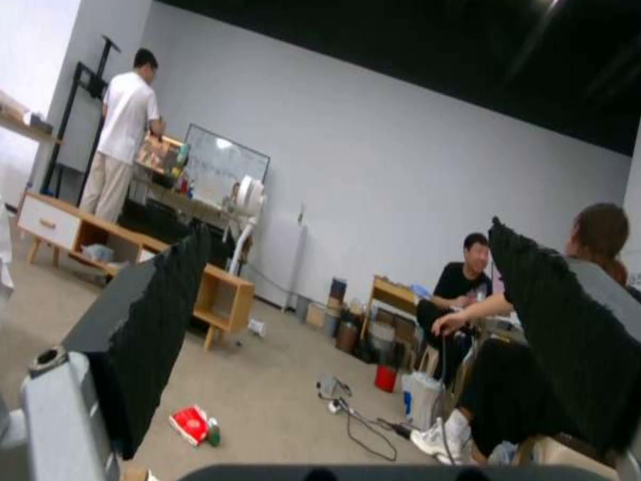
* **the spot at column 444, row 14 depth from viewpoint:** 17.8 feet
* **camera depth of the spot at column 196, row 187:** 12.1 feet
* **sensor-to-spot at column 48, row 224 distance:** 8.1 feet
